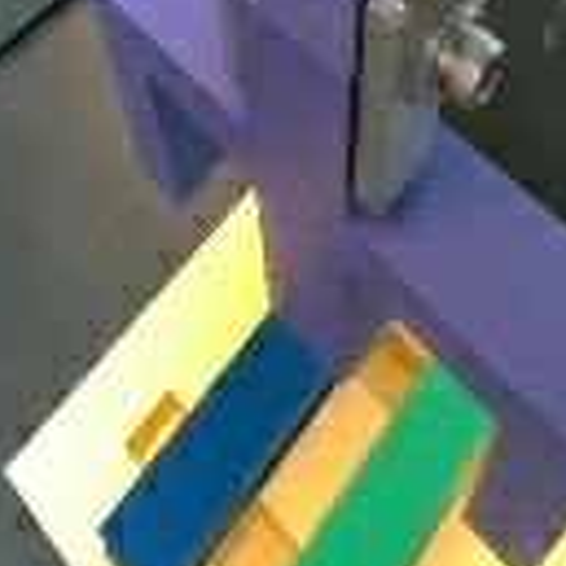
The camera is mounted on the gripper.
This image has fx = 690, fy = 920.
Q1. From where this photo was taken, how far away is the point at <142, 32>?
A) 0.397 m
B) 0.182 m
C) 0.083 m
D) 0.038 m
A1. B

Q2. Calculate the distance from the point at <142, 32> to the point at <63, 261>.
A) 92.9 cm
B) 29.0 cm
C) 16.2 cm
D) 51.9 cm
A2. B

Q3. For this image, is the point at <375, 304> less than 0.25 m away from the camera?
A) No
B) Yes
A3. B

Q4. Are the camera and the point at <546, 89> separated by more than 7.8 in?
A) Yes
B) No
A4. A

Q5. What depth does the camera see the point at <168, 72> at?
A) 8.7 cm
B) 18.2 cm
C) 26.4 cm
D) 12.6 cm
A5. B

